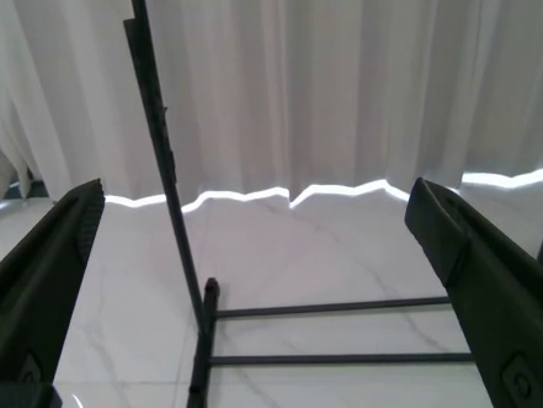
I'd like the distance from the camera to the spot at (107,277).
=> It's 1.183 m away.
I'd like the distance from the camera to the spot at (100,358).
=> It's 0.945 m away.
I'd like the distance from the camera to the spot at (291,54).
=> It's 1.309 m away.
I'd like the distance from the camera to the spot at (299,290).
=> It's 1.137 m away.
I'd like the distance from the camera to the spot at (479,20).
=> It's 1.254 m away.
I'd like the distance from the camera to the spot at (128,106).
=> It's 1.383 m away.
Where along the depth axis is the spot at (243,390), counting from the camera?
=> The camera is 0.870 m from the spot at (243,390).
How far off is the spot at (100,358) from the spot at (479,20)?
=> It comes to 1.424 m.
